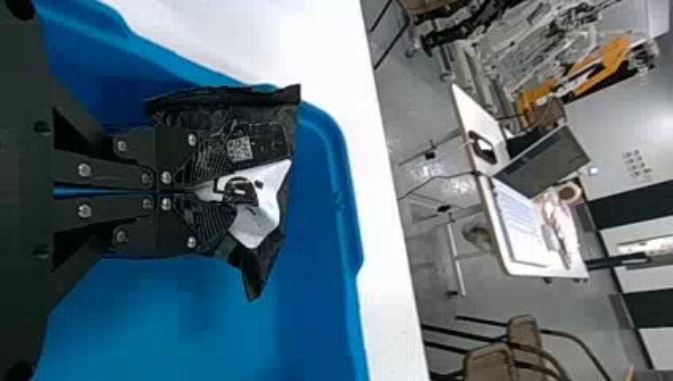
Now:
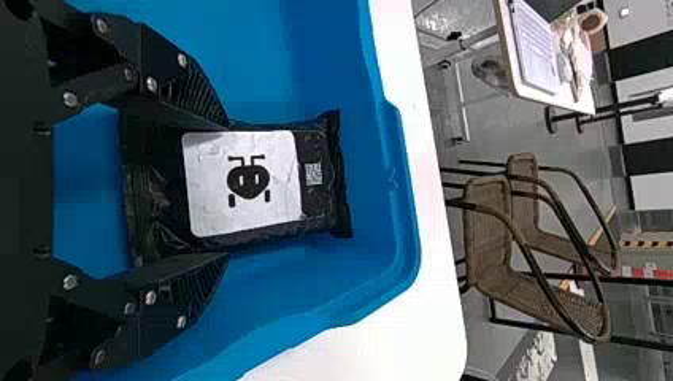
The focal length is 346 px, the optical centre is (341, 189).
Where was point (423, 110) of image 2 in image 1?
[412, 338]
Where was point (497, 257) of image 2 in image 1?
out of view
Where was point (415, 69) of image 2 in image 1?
[403, 294]
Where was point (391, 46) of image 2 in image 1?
[379, 277]
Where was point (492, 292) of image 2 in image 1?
out of view
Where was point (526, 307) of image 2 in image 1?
out of view
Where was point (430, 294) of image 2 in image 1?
out of view
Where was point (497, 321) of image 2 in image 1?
out of view
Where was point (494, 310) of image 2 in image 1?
out of view
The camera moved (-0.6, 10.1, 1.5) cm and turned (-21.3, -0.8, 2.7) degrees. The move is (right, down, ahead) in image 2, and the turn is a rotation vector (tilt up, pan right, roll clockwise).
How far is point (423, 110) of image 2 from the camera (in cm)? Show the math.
In image 1: (412, 338)
Lens distortion: small
Without the rotation = (412, 338) rotated by (21.3, 0.8, -2.7) degrees = (415, 198)
Shift in y = 198 - 110 = 88 px
Pixels from centre = 198 - 189 = 9 px
Depth = (focal length · move down - pixels from centre · move ahead) / shift = (346 · 10.1 - 9 · 1.5) / 88 = (3494.6 - 13.5) / 88 = 3481.1 / 88 = 39.6 cm
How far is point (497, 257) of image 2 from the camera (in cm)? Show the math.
In image 1: out of view, so can't triangulate
Depth ≈ 129.7 cm
